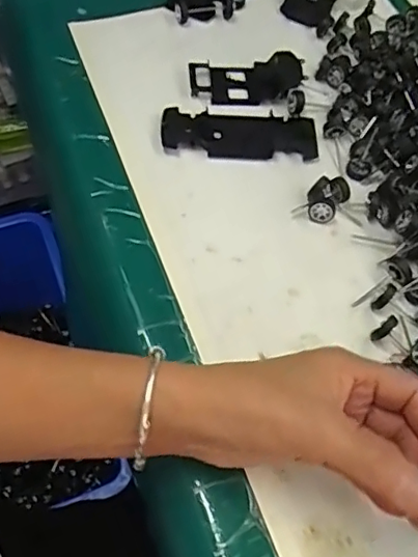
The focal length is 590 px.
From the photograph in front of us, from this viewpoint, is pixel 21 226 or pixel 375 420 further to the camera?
pixel 21 226

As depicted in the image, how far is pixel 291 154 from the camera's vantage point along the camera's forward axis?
1.577 ft

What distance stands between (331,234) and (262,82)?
0.537 feet

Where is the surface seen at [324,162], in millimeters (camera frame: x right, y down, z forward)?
(93, -93, 479)

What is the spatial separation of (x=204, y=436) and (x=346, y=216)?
0.226m

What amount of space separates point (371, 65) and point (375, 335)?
260mm

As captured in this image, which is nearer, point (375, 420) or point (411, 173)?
point (375, 420)

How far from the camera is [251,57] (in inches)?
20.90

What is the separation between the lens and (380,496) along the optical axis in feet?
0.860

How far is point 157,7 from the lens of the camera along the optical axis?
22.09 inches

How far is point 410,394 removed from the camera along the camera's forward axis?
0.995 feet

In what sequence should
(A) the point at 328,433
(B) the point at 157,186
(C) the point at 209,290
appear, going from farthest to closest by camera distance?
(B) the point at 157,186 → (C) the point at 209,290 → (A) the point at 328,433

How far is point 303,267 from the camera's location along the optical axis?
42.2 cm

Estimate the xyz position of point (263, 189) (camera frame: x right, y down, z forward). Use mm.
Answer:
(42, -69, 459)

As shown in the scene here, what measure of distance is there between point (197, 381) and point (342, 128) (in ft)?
0.955

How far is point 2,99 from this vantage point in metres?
0.826

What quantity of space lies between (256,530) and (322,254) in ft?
0.641

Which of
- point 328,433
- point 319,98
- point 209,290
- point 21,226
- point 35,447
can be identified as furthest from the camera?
point 21,226

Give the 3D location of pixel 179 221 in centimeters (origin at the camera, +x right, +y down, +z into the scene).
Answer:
(-2.1, -4.1, 43.4)

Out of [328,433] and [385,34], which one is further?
[385,34]

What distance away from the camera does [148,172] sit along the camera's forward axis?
1.510 feet

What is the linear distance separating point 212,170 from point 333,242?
0.362ft

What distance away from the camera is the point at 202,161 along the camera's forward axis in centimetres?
47.1
